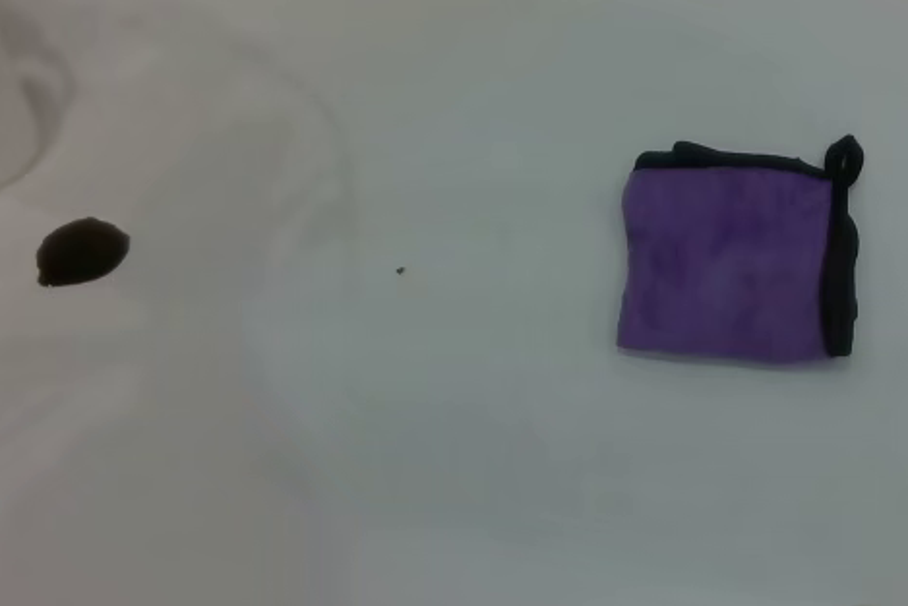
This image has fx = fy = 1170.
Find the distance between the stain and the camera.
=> ~60.4 cm
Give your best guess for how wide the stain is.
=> ~4.7 cm
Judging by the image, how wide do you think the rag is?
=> ~11.3 cm
